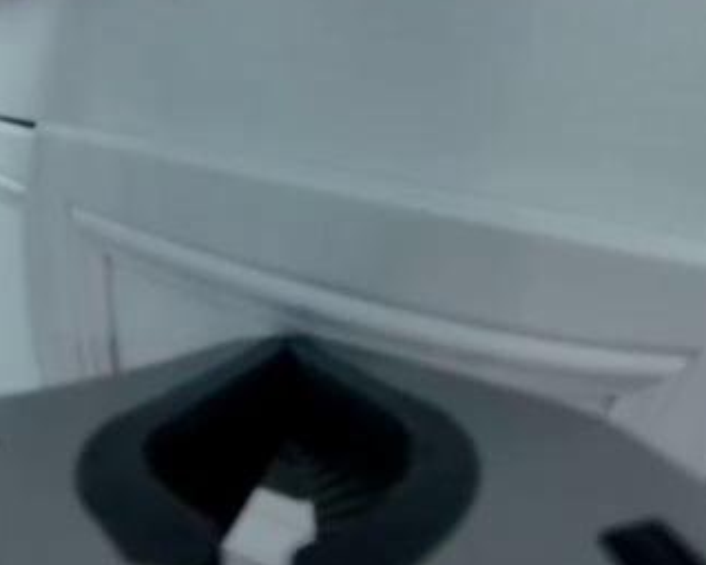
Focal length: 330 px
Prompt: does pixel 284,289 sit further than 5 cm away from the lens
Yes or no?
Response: yes

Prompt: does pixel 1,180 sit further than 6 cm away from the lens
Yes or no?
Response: yes

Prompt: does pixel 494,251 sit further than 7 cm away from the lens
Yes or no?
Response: yes

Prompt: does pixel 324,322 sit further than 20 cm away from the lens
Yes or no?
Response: no

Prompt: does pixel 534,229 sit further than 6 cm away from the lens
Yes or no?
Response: yes

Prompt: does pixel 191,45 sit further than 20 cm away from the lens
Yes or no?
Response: no

